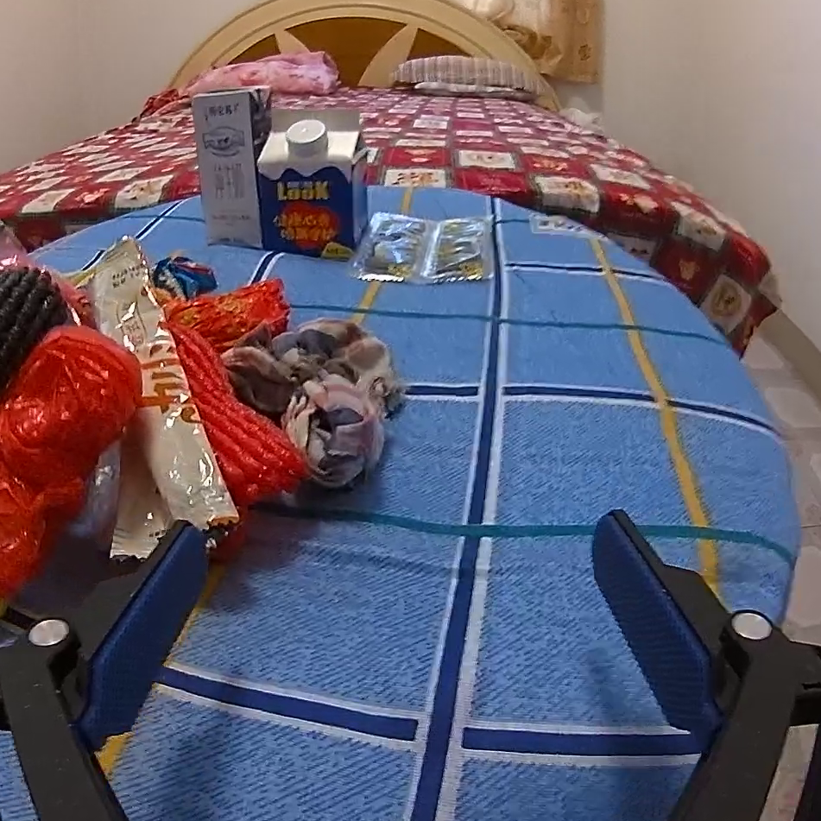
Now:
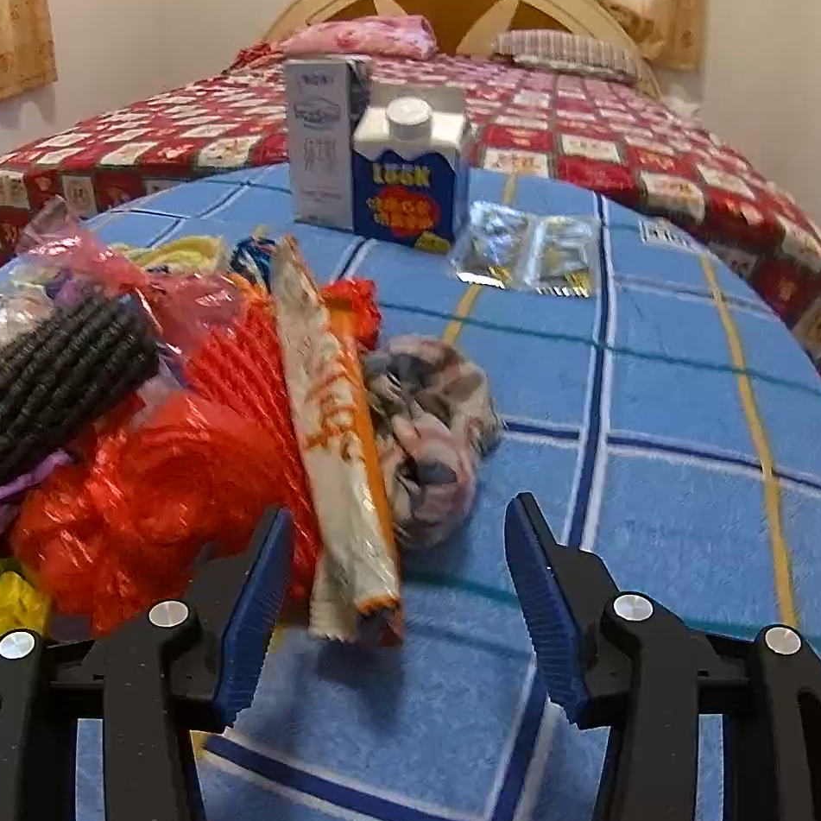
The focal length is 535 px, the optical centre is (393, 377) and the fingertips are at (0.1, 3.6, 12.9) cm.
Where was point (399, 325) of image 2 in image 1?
[308, 317]
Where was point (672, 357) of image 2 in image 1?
[564, 322]
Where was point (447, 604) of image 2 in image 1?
[367, 535]
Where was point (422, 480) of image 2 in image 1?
[332, 425]
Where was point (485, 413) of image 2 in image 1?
[388, 375]
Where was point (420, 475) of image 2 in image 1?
[330, 421]
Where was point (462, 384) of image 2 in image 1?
[366, 354]
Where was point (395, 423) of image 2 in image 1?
[307, 386]
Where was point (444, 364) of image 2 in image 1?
[348, 339]
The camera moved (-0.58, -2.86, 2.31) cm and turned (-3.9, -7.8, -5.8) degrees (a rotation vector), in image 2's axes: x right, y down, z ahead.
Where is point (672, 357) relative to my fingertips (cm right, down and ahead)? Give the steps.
Same point in image 1: (564, 322)
Lens distortion: large, but it mostly cancels out here
With the camera's turn undone = (564, 322) rotated by (3.9, 7.8, 5.8) degrees = (657, 303)
Parallax in y = 303 - 357 = -54 px
Pixels from centre = 303 - 377 = -74 px
Depth = (focal length × move down - pixels from centre × move ahead) / parallax = (535 × (-2.86) - (-74) × 2.31) / (-54) = (-1530.1 - (-170.94)) / (-54) = -1359.16 / (-54) = 25.2 cm
Right of the camera ≈ 14.6 cm
Down from the camera ≈ -1.0 cm
From the fingertips = (right, down, depth) - fingertips = (14.6, -1.0, 25.2) - (0.1, 3.6, 12.9) = (14.5, -4.6, 12.3) cm
Would closing now pinch that exact spot? no
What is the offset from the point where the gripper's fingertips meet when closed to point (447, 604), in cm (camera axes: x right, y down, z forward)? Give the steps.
Same point in image 1: (367, 535)
Lens distortion: too large to triangulate
Depth by eye ≈ 15.1 cm
Right of the camera ≈ 1.7 cm
Down from the camera ≈ 6.9 cm
From the fingertips = (right, down, depth) - fingertips = (1.7, 6.9, 15.1) - (0.1, 3.6, 12.9) = (1.6, 3.3, 2.2) cm
Would closing now pinch that exact spot? no
